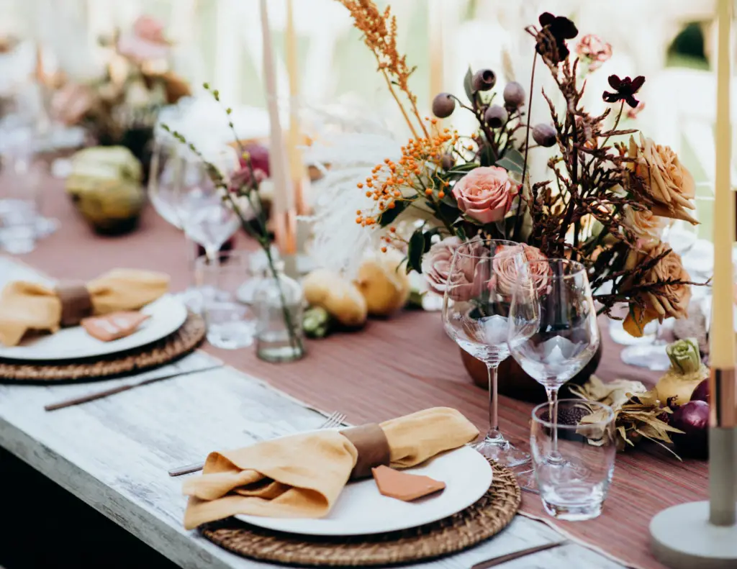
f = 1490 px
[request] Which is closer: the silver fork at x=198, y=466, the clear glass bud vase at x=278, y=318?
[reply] The nearer one is the silver fork.
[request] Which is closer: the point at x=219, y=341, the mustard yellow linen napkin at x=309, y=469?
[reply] The nearer one is the mustard yellow linen napkin at x=309, y=469.
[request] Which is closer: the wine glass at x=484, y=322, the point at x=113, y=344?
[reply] The nearer one is the wine glass at x=484, y=322.
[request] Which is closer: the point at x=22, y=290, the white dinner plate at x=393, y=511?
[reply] The nearer one is the white dinner plate at x=393, y=511.
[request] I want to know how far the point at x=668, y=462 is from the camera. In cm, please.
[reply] It's roughly 141 cm from the lens.
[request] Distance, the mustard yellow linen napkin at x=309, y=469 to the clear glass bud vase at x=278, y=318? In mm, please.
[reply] I'd say 477 mm.
